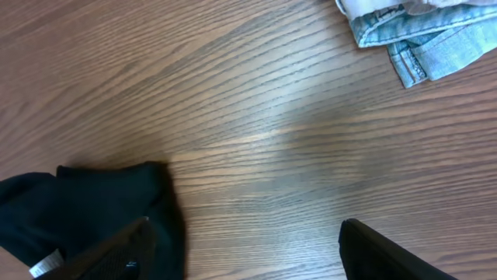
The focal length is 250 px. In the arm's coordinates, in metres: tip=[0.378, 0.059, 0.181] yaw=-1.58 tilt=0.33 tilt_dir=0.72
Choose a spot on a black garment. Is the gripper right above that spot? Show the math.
Black garment: pixel (64, 211)
Where the gripper would land: (285, 139)
Offset right in the picture: about -0.266 m
Offset up in the picture: about -0.096 m
Picture right, in the arm's axes = (cos(yaw), sin(yaw)) = (cos(-1.58), sin(-1.58)) = (-0.009, -1.000)
Picture up, in the arm's axes = (-sin(yaw), cos(yaw)) = (1.000, -0.009)
Move = offset right * picture right + offset up * picture up = -0.266 * (-0.009, -1.000) + (-0.096) * (1.000, -0.009) = (-0.094, 0.267) m
Goal = tip + move = (0.378, 0.059) + (-0.094, 0.267) = (0.284, 0.326) m
Length of the move = sqrt((-0.094)^2 + 0.267^2) = 0.283 m
Lined up (within 0.02 m)? 0.283 >= 0.02, so no
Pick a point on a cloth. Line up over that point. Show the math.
Cloth: pixel (436, 41)
Where the gripper would land: (285, 139)
Offset right in the picture: about 0.121 m
Offset up in the picture: about 0.092 m
Picture right, in the arm's axes = (cos(yaw), sin(yaw)) = (cos(-1.58), sin(-1.58)) = (-0.009, -1.000)
Picture up, in the arm's axes = (-sin(yaw), cos(yaw)) = (1.000, -0.009)
Move = offset right * picture right + offset up * picture up = 0.121 * (-0.009, -1.000) + 0.092 * (1.000, -0.009) = (0.091, -0.122) m
Goal = tip + move = (0.378, 0.059) + (0.091, -0.122) = (0.469, -0.063) m
Length of the move = sqrt(0.091^2 + (-0.122)^2) = 0.152 m
Lined up before the move (within 0.02 m)? 0.152 >= 0.02, so no
